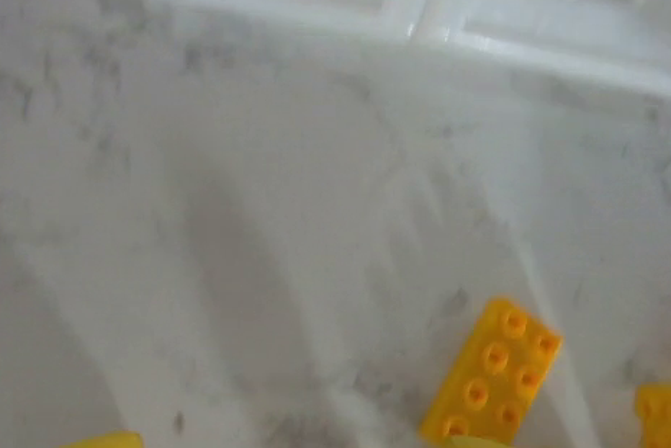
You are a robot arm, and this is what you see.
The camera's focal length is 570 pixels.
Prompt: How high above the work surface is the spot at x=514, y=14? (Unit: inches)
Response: Roughly 1.6 inches

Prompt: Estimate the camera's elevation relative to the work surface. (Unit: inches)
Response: Roughly 8.3 inches

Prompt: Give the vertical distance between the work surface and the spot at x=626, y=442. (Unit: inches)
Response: Roughly 0.0 inches

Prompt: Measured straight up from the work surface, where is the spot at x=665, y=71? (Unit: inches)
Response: Roughly 1.4 inches

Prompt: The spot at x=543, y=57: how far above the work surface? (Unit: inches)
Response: Roughly 1.2 inches

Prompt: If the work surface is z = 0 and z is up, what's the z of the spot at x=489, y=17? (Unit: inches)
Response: Roughly 1.5 inches

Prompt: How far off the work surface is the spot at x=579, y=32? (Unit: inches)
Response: Roughly 1.6 inches

